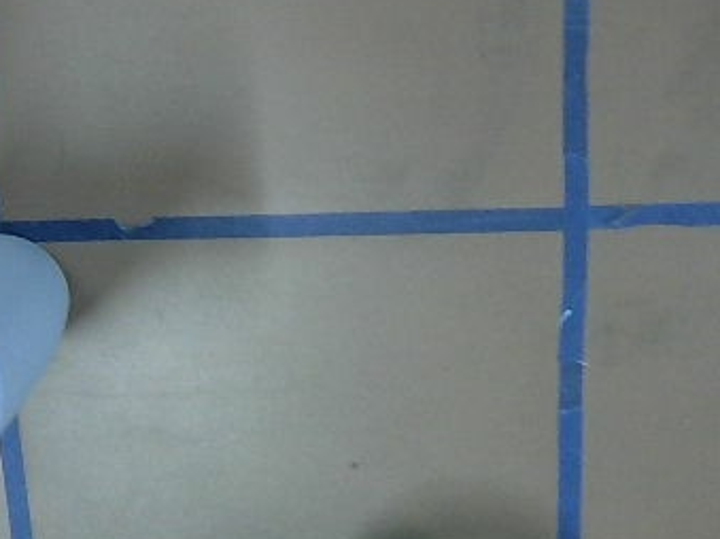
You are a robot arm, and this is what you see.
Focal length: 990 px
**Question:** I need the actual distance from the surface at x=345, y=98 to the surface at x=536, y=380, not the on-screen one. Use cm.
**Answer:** Roughly 14.3 centimetres.

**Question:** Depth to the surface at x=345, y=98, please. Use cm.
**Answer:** It's 39.0 centimetres away.

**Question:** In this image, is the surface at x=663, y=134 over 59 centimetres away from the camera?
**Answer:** No

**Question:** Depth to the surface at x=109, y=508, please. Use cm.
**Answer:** That's 44.9 centimetres.

